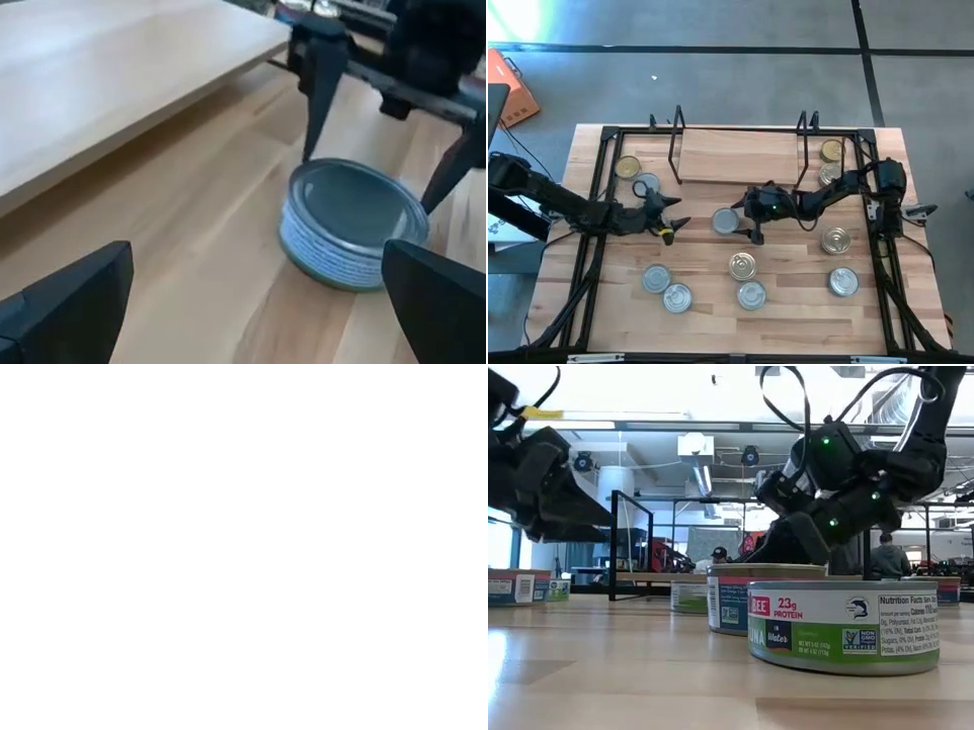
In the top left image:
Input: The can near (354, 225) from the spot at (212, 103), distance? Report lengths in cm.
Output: 19
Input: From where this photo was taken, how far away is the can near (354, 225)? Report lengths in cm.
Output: 23
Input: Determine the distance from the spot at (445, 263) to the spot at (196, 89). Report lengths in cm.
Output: 23
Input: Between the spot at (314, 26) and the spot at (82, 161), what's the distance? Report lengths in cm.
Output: 17
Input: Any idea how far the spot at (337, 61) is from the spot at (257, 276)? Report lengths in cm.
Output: 15
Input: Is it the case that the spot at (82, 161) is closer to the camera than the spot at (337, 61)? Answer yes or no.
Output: yes
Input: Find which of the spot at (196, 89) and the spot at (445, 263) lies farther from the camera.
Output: spot at (196, 89)
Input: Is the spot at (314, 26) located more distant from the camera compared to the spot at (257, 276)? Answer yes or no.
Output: yes
